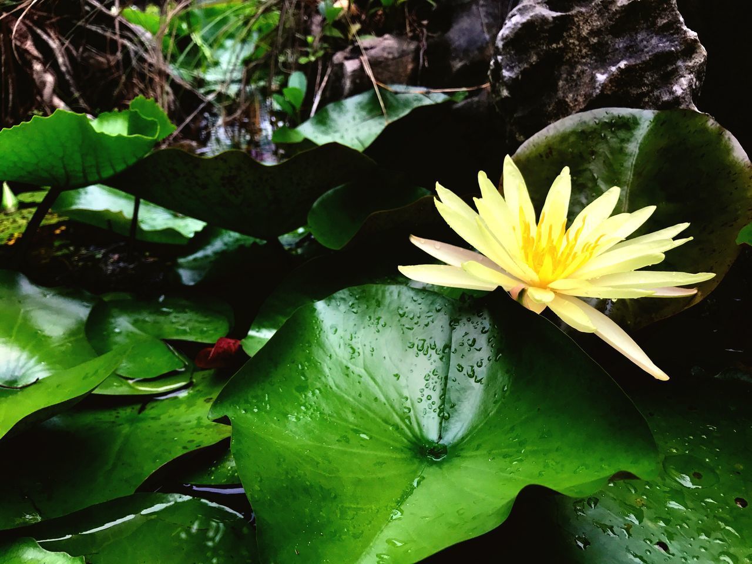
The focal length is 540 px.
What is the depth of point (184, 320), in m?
0.353
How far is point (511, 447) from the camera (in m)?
0.209
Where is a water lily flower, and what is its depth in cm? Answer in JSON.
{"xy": [556, 255], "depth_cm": 22.3}
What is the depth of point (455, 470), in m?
0.206
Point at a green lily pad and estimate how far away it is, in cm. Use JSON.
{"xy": [242, 187], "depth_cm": 32.8}
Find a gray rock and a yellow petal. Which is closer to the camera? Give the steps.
Gray rock: at (380, 61), depth ~ 51.2 cm
Yellow petal: at (650, 279), depth ~ 22.2 cm
Depths: 22.2 < 51.2
Answer: yellow petal
